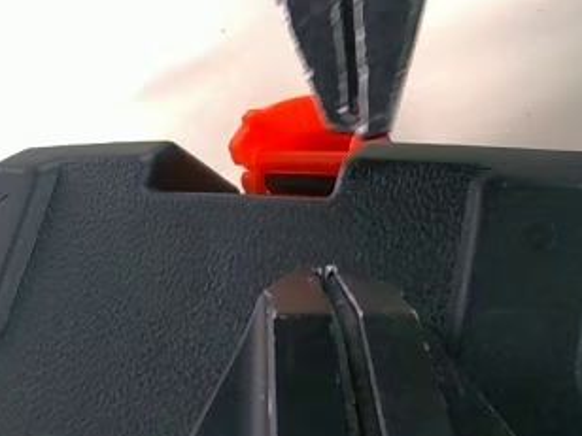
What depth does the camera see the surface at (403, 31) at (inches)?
It's 3.8 in away.
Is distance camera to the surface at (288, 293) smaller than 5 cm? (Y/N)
N
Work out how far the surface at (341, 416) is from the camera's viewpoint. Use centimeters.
6.5 cm or so.
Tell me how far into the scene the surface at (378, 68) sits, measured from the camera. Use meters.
Somewhere near 0.096 m.
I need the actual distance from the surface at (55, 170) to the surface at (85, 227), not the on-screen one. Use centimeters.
approx 1.5 cm
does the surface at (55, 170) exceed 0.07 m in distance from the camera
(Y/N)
Y
